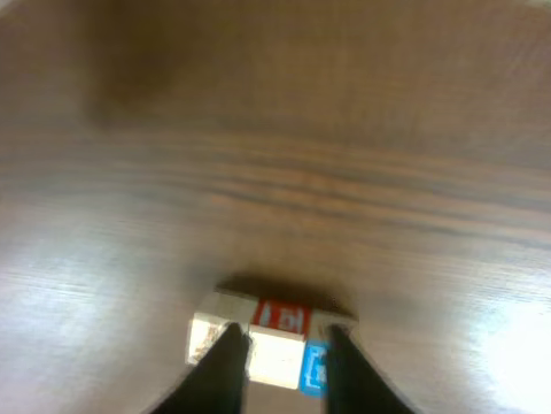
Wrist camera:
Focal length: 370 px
[request] The blue-sided block at pixel (x=312, y=384) — how far ahead of the fingertips along the approach axis?
a. 6.4 cm b. 4.3 cm
[reply] a. 6.4 cm
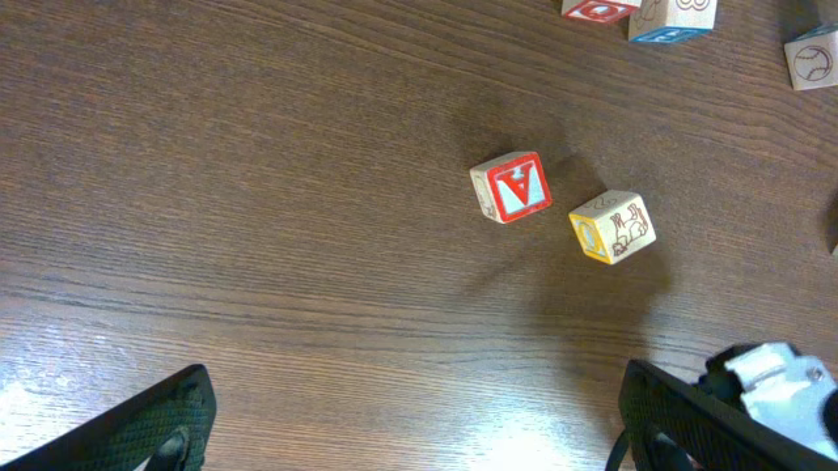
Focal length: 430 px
[request] The blue-sided block at pixel (x=671, y=34) — how far ahead of the fingertips along the approach axis?
a. 69.6 cm b. 18.9 cm c. 36.2 cm d. 9.8 cm
[reply] b. 18.9 cm
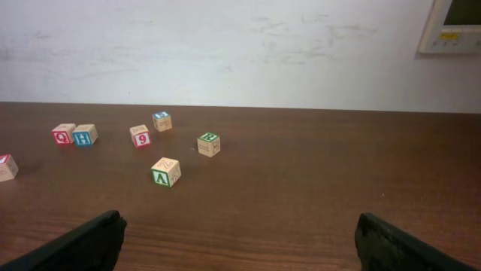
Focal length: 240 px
[request] The pale tan block at pixel (x=166, y=168) — how far ahead of the fingertips along the approach axis?
a. 13.9 cm b. 5.0 cm c. 8.3 cm d. 23.2 cm
[reply] d. 23.2 cm
